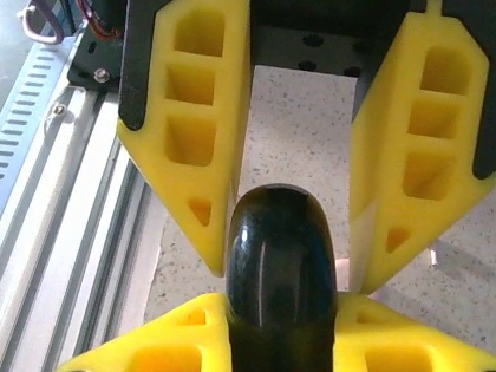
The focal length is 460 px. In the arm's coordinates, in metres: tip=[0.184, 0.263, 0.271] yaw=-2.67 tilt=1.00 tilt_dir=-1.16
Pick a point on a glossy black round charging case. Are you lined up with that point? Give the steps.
Glossy black round charging case: at (280, 358)
Going straight down, the gripper lands at: (282, 321)
Offset right in the picture ≈ -0.002 m
Offset up in the picture ≈ -0.009 m
Picture right, in the arm's axes = (cos(yaw), sin(yaw)) = (cos(-2.67), sin(-2.67)) = (-0.891, -0.454)
Picture up, in the arm's axes = (-sin(yaw), cos(yaw)) = (0.454, -0.891)
Move = offset right * picture right + offset up * picture up = -0.002 * (-0.891, -0.454) + (-0.009) * (0.454, -0.891) = (-0.002, 0.009) m
New position = tip + move = (0.184, 0.263) + (-0.002, 0.009) = (0.182, 0.272) m
Distance to move = sqrt((-0.002)^2 + 0.009^2) = 0.009 m
Lined up (within 0.02 m)? 0.009 < 0.02, so yes
